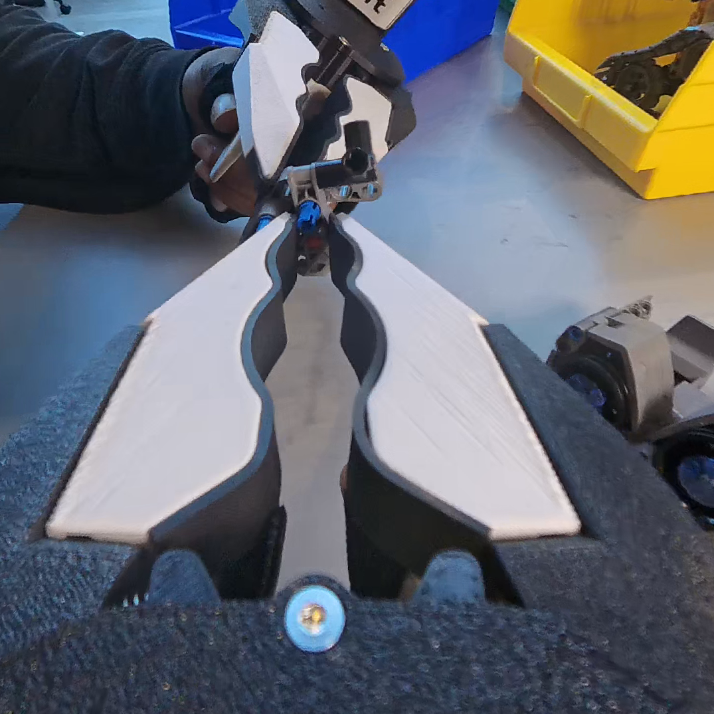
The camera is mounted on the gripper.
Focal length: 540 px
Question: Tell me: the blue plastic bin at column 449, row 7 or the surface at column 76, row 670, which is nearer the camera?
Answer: Depth-wise, of the blue plastic bin at column 449, row 7 and the surface at column 76, row 670, the nearer is the surface at column 76, row 670.

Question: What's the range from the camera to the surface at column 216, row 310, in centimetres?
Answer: Looking through the camera, the surface at column 216, row 310 is about 9.7 cm away.

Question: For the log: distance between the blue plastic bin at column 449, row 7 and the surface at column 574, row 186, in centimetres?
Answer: The surface at column 574, row 186 lies at a distance from the blue plastic bin at column 449, row 7 of about 24.1 cm.

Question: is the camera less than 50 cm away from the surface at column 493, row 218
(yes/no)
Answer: yes

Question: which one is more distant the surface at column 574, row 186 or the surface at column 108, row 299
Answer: As for the surface at column 574, row 186 and the surface at column 108, row 299, the farther away is the surface at column 574, row 186.

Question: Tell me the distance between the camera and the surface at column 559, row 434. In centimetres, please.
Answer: In this image, the depth of the surface at column 559, row 434 is roughly 8.0 cm.

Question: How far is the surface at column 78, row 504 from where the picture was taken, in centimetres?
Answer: The surface at column 78, row 504 lies at roughly 6.7 cm from the camera.

